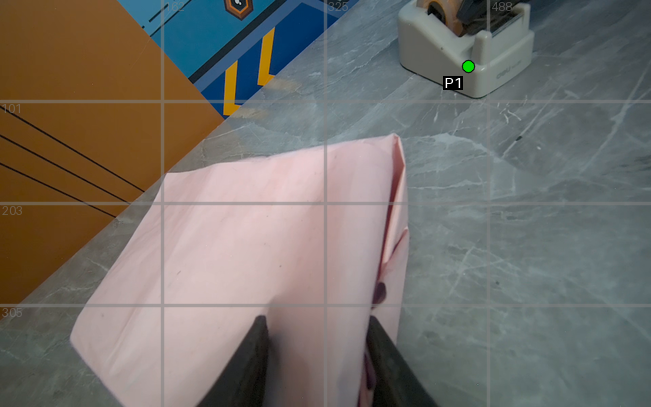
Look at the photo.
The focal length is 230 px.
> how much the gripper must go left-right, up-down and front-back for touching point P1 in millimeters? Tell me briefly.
You'd move 126 mm right, 94 mm up and 149 mm forward.
